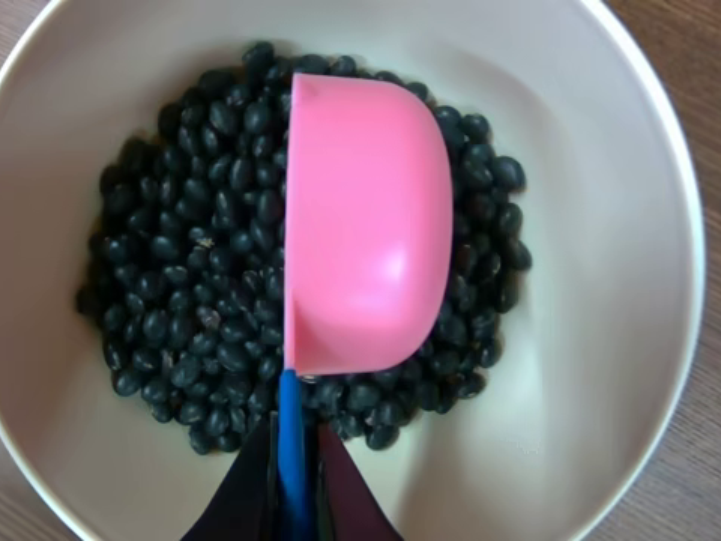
Looking through the camera, the pink scoop is about eleven centimetres away.
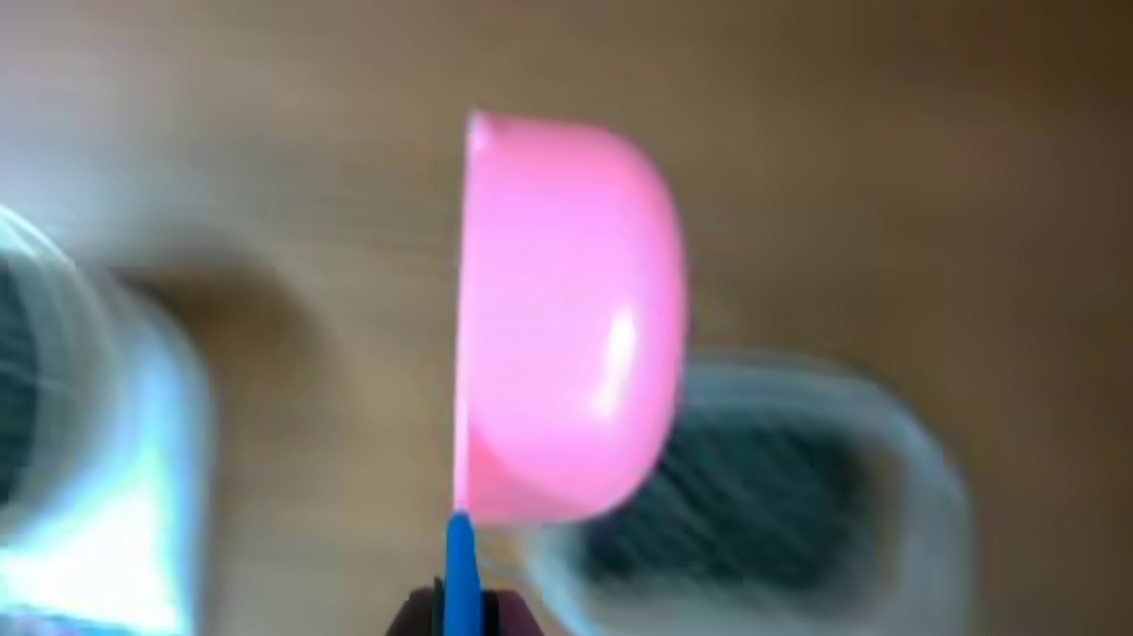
Looking through the camera, the pink scoop is about eleven centimetres away.
